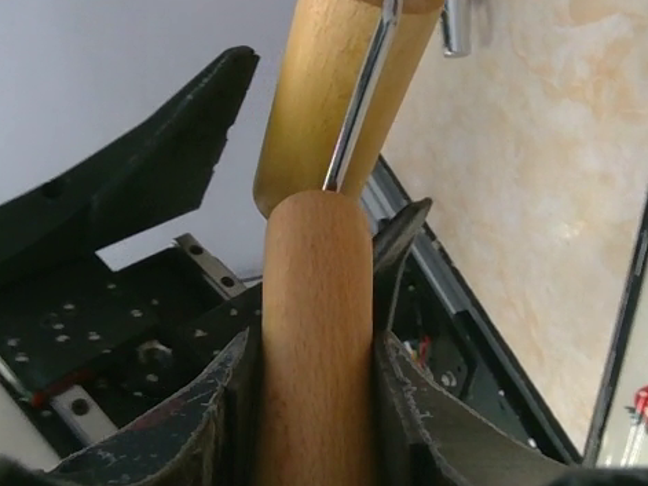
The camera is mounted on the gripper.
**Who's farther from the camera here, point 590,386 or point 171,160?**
point 590,386

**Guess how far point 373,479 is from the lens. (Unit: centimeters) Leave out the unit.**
10.5

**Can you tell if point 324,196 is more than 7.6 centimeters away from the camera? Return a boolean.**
True

